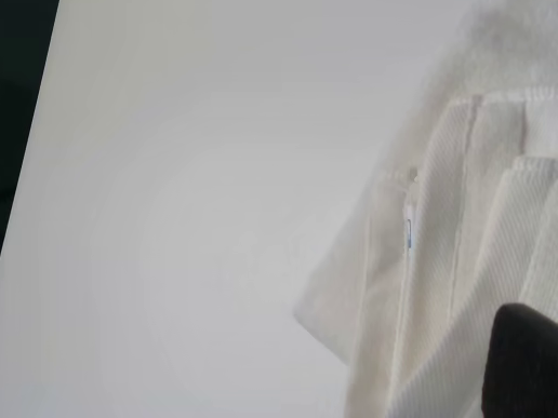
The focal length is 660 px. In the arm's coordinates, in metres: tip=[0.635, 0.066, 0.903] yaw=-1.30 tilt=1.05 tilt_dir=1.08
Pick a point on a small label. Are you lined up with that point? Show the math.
Small label: pixel (409, 228)
Going straight down, the gripper lands: right of the image
Offset right in the image: about -0.073 m
Offset up in the image: about 0.042 m
Image right, in the arm's axes = (cos(yaw), sin(yaw)) = (cos(-1.30), sin(-1.30)) = (0.267, -0.964)
Image up, in the arm's axes = (-sin(yaw), cos(yaw)) = (0.964, 0.267)
Move = offset right * image right + offset up * image up = -0.073 * (0.267, -0.964) + 0.042 * (0.964, 0.267) = (0.021, 0.082) m
Goal = tip + move = (0.635, 0.066) + (0.021, 0.082) = (0.656, 0.148) m
Distance to move = sqrt(0.021^2 + 0.082^2) = 0.085 m
Lined up (within 0.02 m)? 0.085 >= 0.02, so no
